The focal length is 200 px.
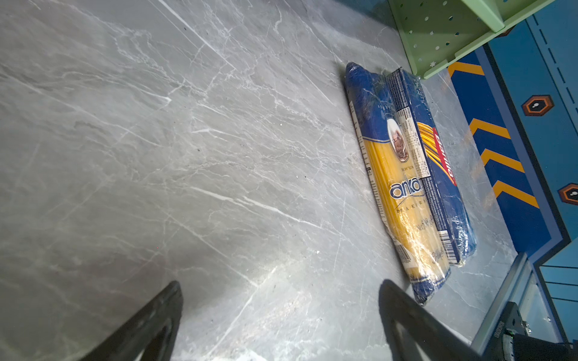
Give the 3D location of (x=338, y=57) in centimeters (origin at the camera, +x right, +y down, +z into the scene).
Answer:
(8.0, -15.9, 28.8)

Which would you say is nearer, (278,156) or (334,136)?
(278,156)

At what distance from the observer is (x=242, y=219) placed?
16.4 cm

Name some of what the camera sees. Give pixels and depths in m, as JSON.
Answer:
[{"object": "dark blue Barilla pack", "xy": [438, 168], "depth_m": 0.281}]

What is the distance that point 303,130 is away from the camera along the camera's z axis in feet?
0.725

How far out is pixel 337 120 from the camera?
25.5 centimetres

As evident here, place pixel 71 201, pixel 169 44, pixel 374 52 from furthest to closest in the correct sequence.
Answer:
pixel 374 52
pixel 169 44
pixel 71 201

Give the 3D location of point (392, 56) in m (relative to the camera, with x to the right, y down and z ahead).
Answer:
(0.208, -0.211, 0.379)

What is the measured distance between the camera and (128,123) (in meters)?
0.139

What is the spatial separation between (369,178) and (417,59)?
305 millimetres

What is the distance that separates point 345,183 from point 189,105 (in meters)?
0.176

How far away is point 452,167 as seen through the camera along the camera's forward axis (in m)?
0.403

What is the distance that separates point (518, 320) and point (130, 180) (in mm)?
620

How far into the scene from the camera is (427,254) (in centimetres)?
23.5

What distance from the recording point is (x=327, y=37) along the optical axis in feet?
0.935

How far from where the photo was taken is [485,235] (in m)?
0.409

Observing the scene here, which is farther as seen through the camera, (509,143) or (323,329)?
(509,143)

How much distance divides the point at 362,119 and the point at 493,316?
0.395 meters
